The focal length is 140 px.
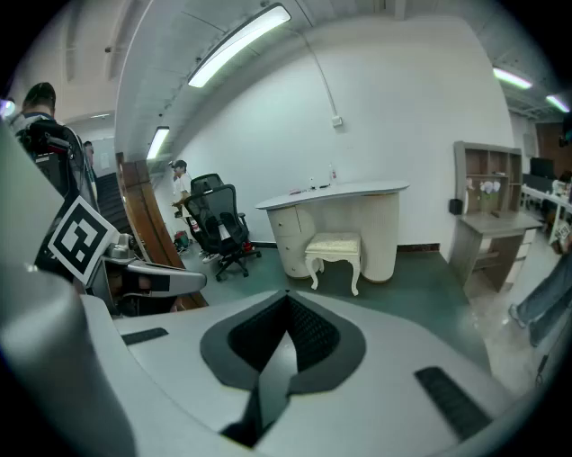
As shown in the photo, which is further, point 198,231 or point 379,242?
point 198,231

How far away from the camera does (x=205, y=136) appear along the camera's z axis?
1.713m

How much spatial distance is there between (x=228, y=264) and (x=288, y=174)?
50.17 inches

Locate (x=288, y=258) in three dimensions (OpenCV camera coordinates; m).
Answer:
(0.019, 0.262, 1.160)

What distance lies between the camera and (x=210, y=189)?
1.141 metres

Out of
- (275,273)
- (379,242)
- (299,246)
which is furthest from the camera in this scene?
(275,273)

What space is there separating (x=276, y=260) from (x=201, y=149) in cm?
216.8

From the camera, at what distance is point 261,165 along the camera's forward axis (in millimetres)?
1475

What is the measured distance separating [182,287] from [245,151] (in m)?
1.756

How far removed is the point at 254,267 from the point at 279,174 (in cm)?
112.7

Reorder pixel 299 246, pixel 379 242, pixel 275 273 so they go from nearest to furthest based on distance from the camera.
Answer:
pixel 379 242, pixel 299 246, pixel 275 273

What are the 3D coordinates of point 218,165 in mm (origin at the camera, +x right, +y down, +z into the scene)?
(-1005, -934, 1802)

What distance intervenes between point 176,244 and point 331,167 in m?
3.845

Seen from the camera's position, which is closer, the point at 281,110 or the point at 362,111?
the point at 362,111

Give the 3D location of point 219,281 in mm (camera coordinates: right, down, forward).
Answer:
(-785, 628, 1468)

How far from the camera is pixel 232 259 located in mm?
1630

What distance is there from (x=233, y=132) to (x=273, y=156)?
2.391 ft

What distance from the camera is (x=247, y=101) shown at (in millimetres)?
1219

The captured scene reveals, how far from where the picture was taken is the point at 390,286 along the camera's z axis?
855 mm

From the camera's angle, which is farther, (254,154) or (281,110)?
(254,154)

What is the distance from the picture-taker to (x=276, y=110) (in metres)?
1.142

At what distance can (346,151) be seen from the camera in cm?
103.3

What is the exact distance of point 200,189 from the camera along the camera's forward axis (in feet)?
3.616
